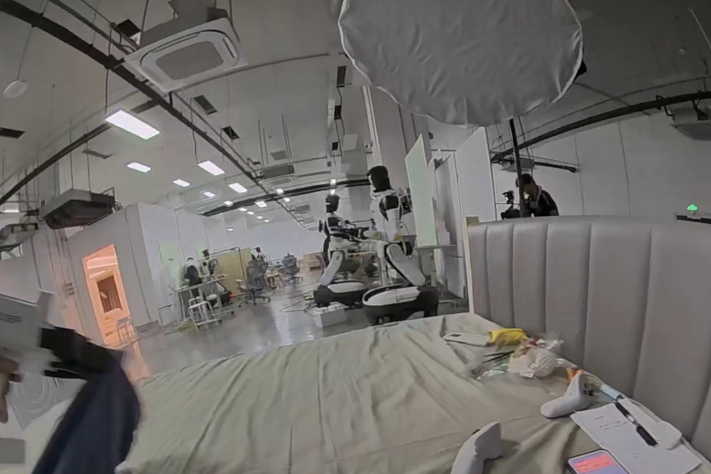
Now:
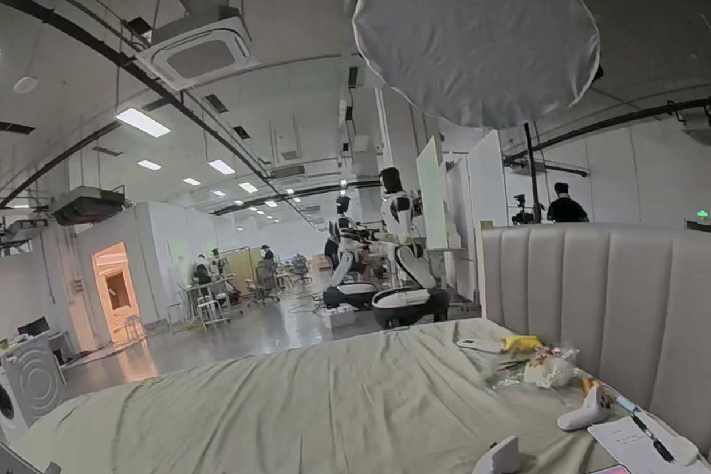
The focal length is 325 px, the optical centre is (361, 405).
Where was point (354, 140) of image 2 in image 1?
[343, 139]
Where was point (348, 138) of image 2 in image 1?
[337, 137]
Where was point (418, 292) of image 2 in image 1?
[408, 289]
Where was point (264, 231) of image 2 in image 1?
[254, 231]
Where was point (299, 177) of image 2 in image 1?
[288, 177]
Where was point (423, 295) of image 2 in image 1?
[413, 292]
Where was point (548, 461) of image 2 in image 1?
[530, 446]
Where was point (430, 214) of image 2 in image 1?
[419, 212]
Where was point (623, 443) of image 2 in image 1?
[605, 429]
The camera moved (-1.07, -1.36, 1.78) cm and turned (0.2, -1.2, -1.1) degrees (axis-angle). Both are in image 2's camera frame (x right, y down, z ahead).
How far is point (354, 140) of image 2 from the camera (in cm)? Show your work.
Same point in image 1: (343, 139)
Lens distortion: too large to triangulate
Estimated depth ≈ 585.9 cm
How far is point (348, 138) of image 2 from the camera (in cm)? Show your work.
Same point in image 1: (337, 137)
Lens distortion: too large to triangulate
Estimated depth ≈ 585.4 cm
